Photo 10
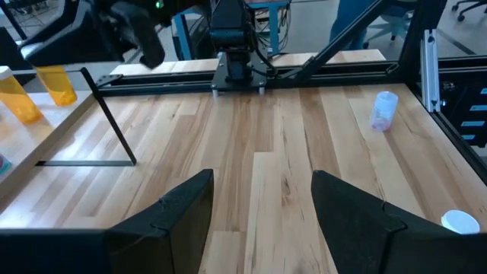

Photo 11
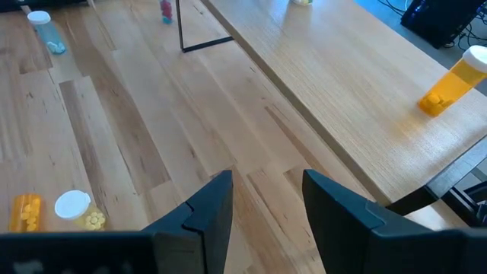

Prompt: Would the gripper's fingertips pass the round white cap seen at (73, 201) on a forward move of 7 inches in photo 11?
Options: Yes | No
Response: Yes

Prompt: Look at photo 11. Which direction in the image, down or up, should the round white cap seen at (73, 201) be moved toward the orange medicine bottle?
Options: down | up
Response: up

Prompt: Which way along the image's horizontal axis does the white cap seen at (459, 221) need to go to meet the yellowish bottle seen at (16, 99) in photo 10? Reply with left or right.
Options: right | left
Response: left

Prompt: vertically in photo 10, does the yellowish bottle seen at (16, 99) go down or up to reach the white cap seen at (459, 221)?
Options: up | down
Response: down

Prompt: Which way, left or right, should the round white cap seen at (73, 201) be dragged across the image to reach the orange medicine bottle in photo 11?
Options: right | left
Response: right

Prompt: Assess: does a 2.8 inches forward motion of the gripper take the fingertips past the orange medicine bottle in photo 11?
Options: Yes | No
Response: No

